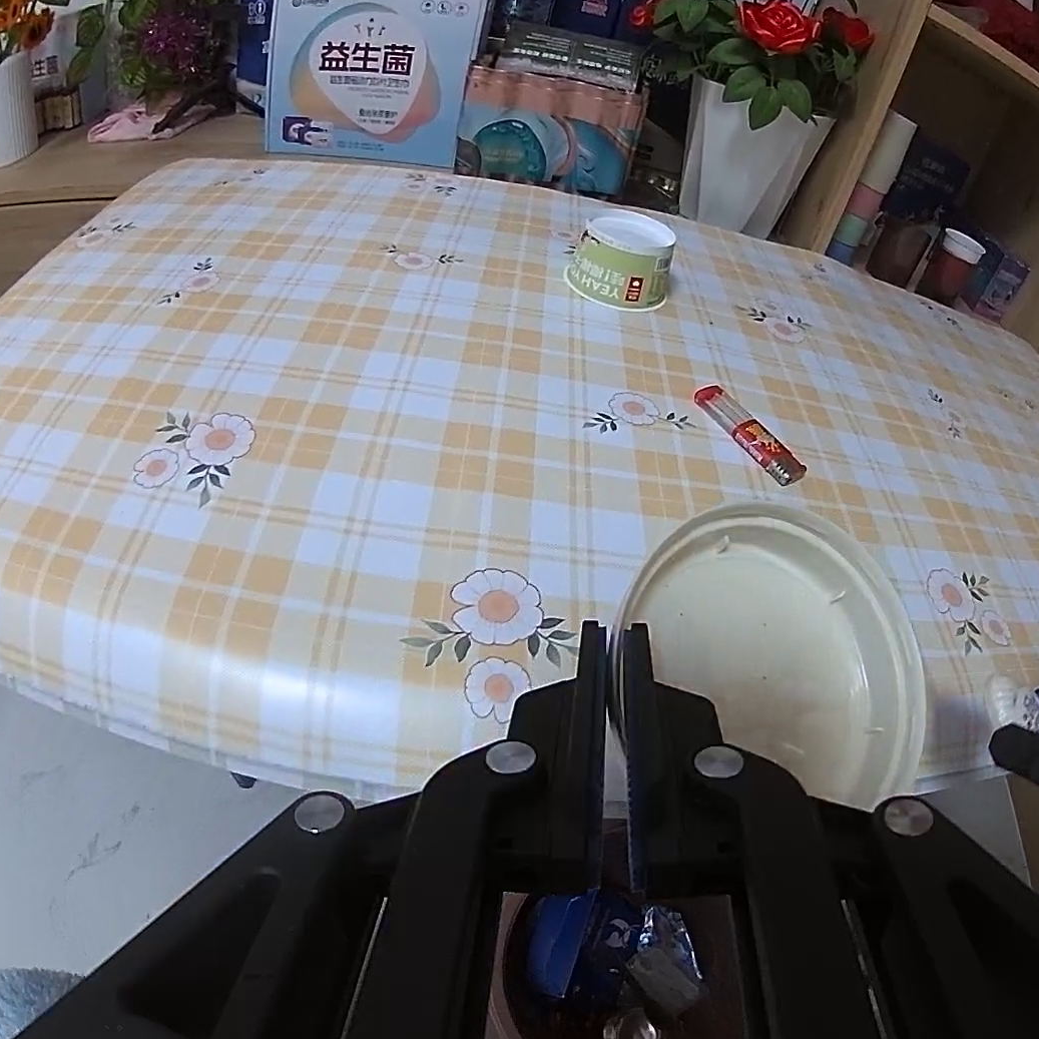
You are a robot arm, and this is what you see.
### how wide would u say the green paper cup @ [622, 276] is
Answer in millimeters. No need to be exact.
76 mm

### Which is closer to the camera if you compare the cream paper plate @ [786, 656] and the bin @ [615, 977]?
The cream paper plate

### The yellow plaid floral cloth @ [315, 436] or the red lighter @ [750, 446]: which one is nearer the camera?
The yellow plaid floral cloth

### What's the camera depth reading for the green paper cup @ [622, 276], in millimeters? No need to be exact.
445 mm

